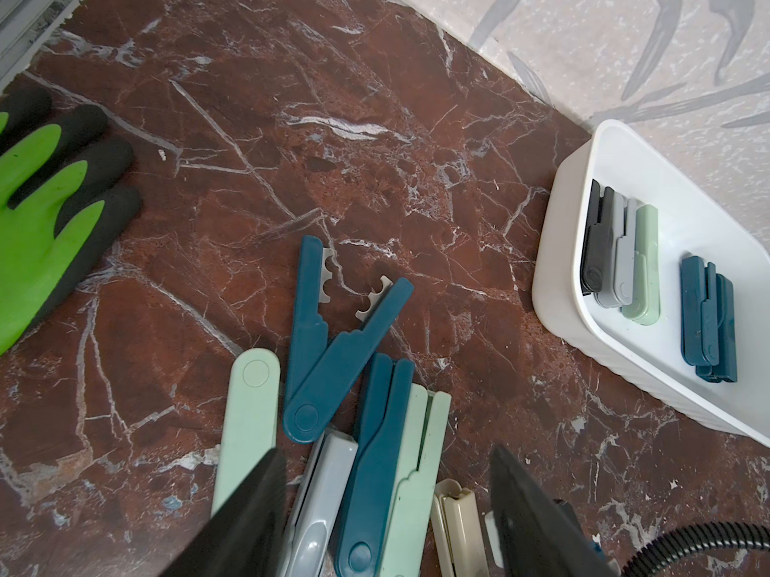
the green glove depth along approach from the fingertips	12.6 centimetres
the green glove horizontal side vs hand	Left
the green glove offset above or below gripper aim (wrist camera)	Up: 2.2 centimetres
